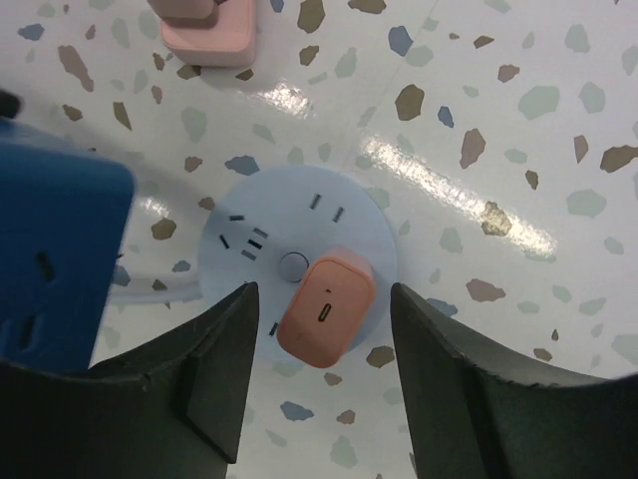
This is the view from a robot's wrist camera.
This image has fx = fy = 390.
- With col = 1 - int(2 * x / width), which index would the blue cube socket get, column 1 or column 0?
[A] column 0
[B] column 1
- B
- Suppose the pink power strip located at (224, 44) and the blue cube socket traded spots. Would the pink power strip then be farther from the camera than the blue cube socket?
[A] yes
[B] no
- B
- From the camera's perspective, should a hand pushing the pink power strip sideways away from the gripper start on its right or left side?
[A] left
[B] right
- B
- Comparing closeness to the camera, which of these claims is a mistake: the pink power strip is nearer or the blue cube socket is nearer?
[A] the blue cube socket is nearer
[B] the pink power strip is nearer
- B
